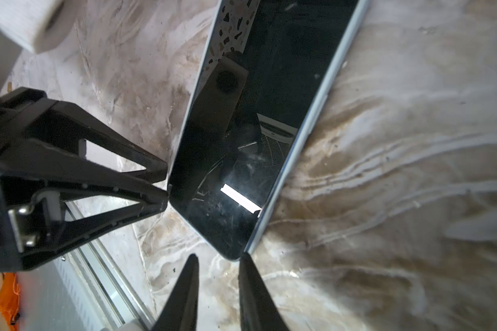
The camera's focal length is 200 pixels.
Only counting the approach direction, the phone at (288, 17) is forward of the fingertip plane by 5.9 centimetres.
In end-effector coordinates, the vertical delta from the gripper's pointing axis to the phone is 9.6 centimetres up.
Measured left/right from the fingertips, the phone sits 3.7 centimetres to the right.
